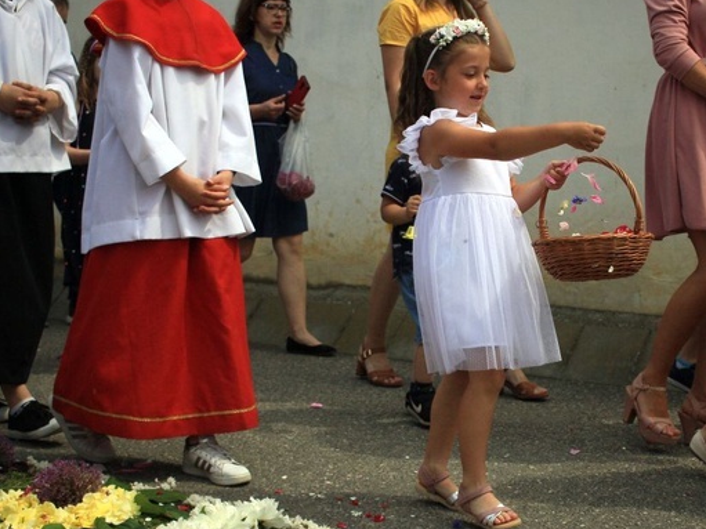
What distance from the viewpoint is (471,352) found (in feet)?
15.7

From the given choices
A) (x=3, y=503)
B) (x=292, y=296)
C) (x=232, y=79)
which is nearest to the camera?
(x=3, y=503)

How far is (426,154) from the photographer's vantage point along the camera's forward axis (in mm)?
4906

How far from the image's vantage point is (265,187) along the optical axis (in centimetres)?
822

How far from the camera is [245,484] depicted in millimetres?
5371

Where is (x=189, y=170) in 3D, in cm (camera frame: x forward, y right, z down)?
(542, -60, -35)

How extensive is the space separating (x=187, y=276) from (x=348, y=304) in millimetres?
3663

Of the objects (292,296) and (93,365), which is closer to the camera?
(93,365)

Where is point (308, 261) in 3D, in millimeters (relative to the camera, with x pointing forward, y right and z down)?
(9619, -292, -18)

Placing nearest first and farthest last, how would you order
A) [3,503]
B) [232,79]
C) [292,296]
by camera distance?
[3,503], [232,79], [292,296]

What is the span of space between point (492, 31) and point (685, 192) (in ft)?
4.88

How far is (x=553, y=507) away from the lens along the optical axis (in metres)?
5.05

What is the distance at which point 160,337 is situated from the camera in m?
5.36

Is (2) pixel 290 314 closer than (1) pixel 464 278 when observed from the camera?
No

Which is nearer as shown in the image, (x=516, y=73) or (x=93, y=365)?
(x=93, y=365)

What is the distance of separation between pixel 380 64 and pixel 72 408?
4.36 metres

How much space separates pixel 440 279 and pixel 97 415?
146 centimetres

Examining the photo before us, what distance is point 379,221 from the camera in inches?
367

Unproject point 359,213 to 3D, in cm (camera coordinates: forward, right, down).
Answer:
(940, 4, -33)

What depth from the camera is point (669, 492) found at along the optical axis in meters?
5.22

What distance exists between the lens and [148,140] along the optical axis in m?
5.25

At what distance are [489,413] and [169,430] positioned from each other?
125 cm

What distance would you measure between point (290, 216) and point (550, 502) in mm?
3511
